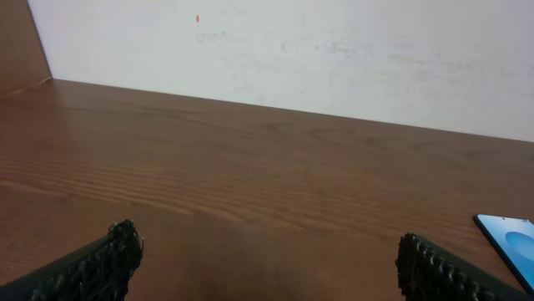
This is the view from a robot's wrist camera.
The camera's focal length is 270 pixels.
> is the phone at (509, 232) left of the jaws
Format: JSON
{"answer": false}
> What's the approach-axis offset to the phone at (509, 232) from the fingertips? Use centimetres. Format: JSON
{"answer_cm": 18.8}
